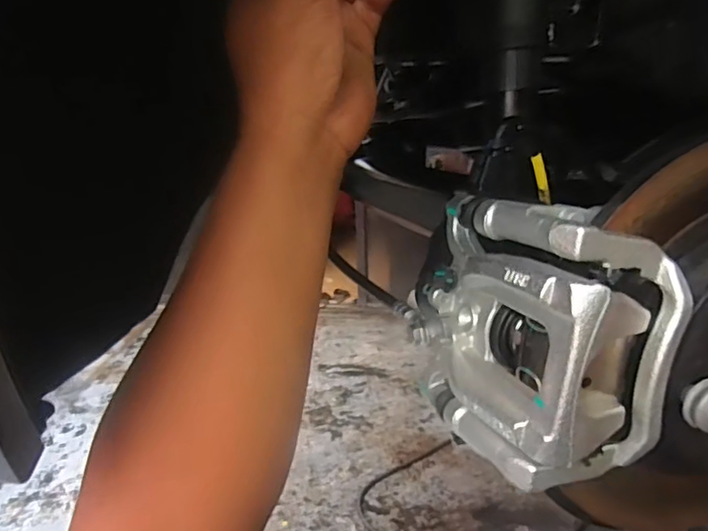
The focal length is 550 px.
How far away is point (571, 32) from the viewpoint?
1.966ft

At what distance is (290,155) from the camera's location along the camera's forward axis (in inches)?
10.65

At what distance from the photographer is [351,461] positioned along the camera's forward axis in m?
2.537

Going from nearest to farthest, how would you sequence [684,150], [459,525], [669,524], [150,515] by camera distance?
[150,515] < [684,150] < [669,524] < [459,525]

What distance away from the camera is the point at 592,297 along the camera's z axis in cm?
27.3

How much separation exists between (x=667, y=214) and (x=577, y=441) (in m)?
0.136

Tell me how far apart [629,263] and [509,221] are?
64mm

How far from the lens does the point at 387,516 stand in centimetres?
222.1

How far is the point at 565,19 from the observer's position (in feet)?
1.942

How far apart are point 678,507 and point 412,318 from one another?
8.59 inches

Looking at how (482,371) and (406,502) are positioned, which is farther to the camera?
(406,502)

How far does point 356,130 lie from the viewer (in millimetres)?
299

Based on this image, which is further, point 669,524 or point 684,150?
point 669,524

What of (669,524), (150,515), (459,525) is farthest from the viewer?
(459,525)

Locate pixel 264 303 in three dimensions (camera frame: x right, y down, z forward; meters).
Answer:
(-0.046, 0.019, 0.275)

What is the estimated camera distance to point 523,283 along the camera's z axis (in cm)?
30.0

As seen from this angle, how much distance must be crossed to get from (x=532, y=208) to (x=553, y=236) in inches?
1.14

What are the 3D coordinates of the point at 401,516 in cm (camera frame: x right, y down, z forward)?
(18.7, 101.1, 221.3)

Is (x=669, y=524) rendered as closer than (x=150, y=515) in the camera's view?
No

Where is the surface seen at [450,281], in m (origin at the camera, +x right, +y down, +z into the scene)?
(0.062, 0.010, 0.369)

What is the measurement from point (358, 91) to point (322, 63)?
37 millimetres

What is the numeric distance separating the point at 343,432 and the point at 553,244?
2613 millimetres

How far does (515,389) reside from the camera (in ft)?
1.047
